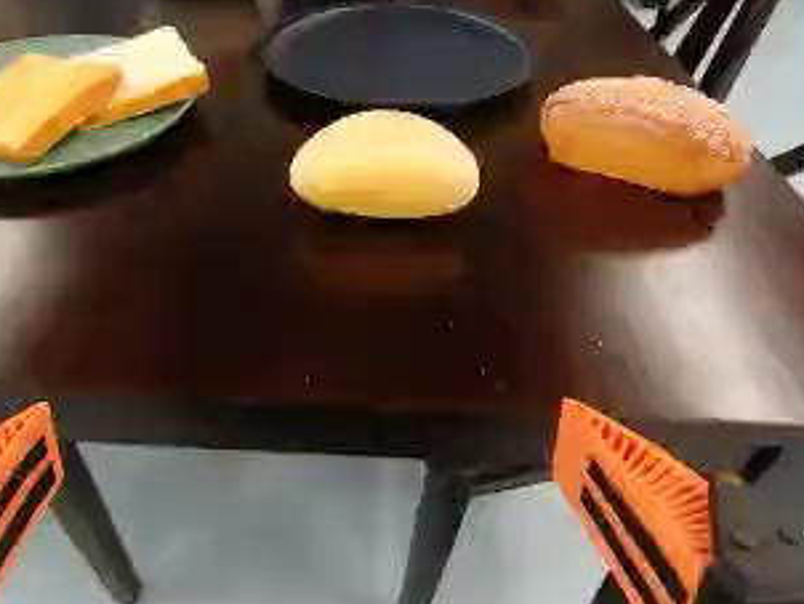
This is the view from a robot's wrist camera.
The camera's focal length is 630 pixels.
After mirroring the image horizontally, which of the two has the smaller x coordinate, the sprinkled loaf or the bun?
the sprinkled loaf

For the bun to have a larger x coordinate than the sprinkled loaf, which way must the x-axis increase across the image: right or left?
left

